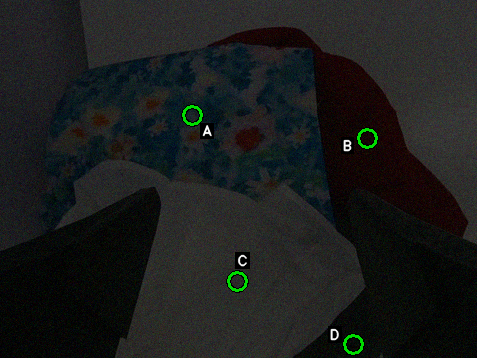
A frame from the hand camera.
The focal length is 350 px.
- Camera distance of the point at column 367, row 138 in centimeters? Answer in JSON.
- {"result_cm": 31.2}
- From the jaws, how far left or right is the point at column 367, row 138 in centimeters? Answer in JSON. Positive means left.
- {"left_cm": -9.6}
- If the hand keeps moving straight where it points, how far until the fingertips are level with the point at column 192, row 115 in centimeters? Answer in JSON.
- {"result_cm": 14.8}
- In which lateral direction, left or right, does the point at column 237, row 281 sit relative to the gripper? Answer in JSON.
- {"result": "left"}
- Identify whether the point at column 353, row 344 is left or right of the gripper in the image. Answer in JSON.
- {"result": "right"}
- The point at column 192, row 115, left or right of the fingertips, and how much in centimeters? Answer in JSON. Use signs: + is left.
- {"left_cm": 6.1}
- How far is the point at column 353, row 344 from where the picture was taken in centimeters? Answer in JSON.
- {"result_cm": 32.3}
